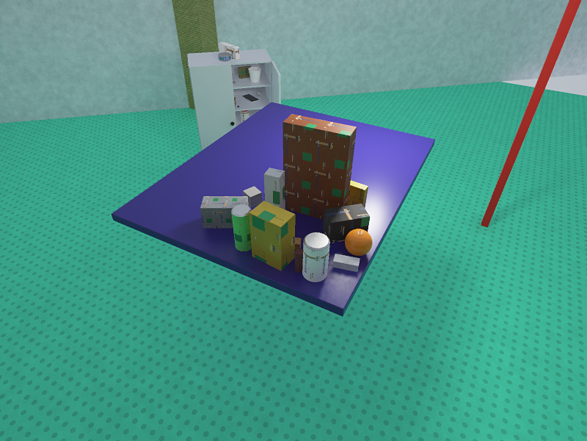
Report the depth difference of the spot at pixel 259,287 with respect to the box @ 274,187. Round it. -> Compared with the box @ 274,187, the spot at pixel 259,287 is farther from the lens by 1.1 metres.
What's the depth of the spot at pixel 331,172 in this frame? Round it. -> In this image, the depth of the spot at pixel 331,172 is roughly 1.1 metres.
For the spot at pixel 366,128 and the spot at pixel 324,198, which is farther from the camera? -> Of the pair the spot at pixel 366,128 and the spot at pixel 324,198, the one farther out is the spot at pixel 366,128.
camera distance: the spot at pixel 202,196 less than the spot at pixel 348,228? -> Nope.
Find the distance between the block @ 253,196 and the camera. Round it. -> The block @ 253,196 appears at a camera distance of 1.3 metres.
